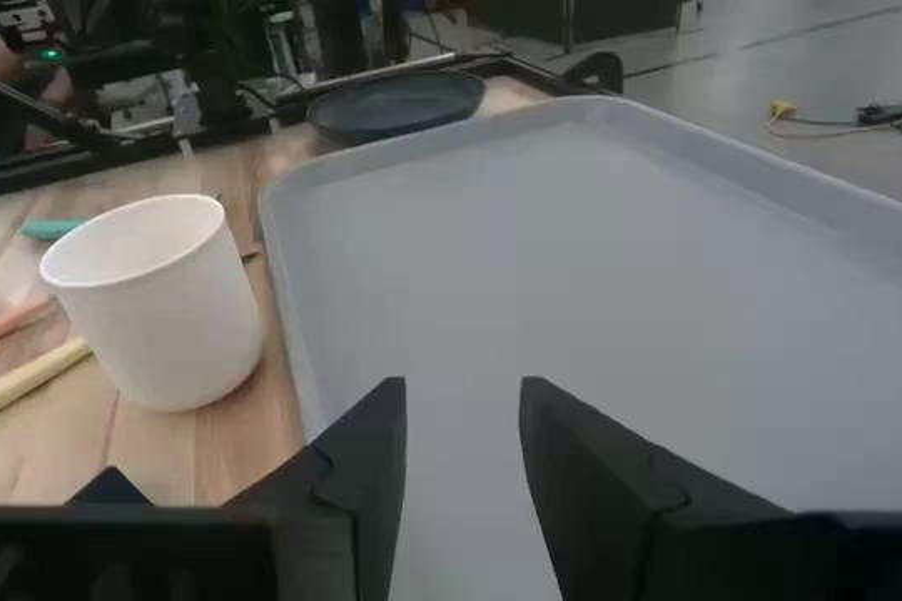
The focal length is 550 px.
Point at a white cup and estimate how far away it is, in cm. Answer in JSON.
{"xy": [144, 272], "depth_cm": 23.3}
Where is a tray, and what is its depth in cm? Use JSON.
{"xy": [563, 241], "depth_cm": 37.1}
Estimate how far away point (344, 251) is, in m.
0.399
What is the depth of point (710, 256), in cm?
33.3
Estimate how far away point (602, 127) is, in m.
0.518
